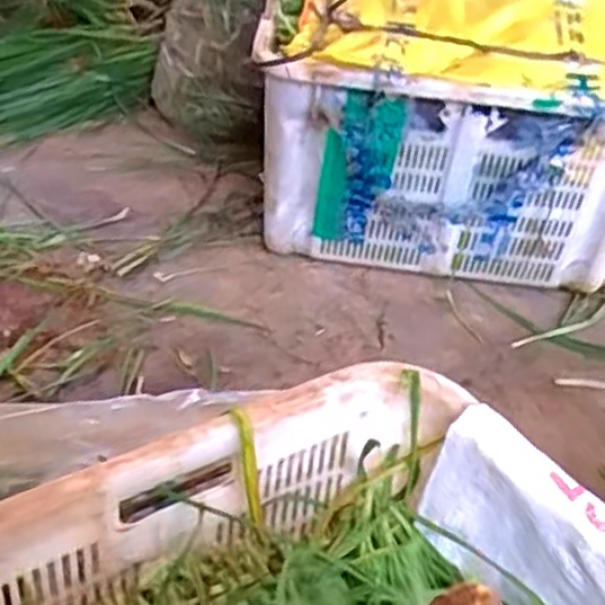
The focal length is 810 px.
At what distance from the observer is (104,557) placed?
23.59 inches

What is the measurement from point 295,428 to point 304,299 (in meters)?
0.689

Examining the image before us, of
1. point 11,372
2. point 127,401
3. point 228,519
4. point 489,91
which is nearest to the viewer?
point 228,519

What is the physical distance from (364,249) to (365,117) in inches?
9.95

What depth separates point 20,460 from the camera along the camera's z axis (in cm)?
70.6

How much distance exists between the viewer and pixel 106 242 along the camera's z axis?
1.392 meters

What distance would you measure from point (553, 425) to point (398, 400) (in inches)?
22.34

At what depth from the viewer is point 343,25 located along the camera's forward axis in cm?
136.6

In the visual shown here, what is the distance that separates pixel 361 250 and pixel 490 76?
35.2 cm

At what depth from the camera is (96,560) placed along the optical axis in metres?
0.597

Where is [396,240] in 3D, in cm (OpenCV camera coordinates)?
(15.7, -10.4, 136.0)

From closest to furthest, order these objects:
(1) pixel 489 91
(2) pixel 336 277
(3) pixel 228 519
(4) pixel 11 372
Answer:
(3) pixel 228 519 → (4) pixel 11 372 → (1) pixel 489 91 → (2) pixel 336 277

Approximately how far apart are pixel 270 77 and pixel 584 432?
691 millimetres

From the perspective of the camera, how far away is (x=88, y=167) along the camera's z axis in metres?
1.636

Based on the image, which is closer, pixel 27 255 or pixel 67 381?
pixel 67 381

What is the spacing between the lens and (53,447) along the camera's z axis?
2.314 ft

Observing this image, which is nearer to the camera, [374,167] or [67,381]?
[67,381]

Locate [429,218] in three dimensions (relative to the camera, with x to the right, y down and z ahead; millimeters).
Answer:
(204, -136, 1307)

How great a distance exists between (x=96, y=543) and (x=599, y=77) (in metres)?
1.021

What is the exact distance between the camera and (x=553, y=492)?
0.596 metres

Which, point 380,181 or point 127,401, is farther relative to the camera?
point 380,181

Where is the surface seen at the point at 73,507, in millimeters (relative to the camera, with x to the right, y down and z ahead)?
(-156, 140, 542)

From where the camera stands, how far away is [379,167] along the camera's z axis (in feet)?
4.231
